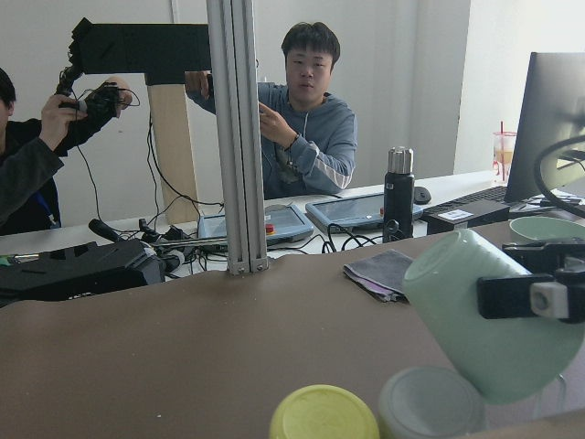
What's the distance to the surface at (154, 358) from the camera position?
52.5cm
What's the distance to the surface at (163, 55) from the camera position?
109.7cm
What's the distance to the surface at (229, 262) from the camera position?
71.7cm
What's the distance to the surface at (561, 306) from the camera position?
21.8cm
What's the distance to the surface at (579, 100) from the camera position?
99.1cm
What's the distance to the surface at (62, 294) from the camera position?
69.1cm
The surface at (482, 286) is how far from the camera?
24.2cm
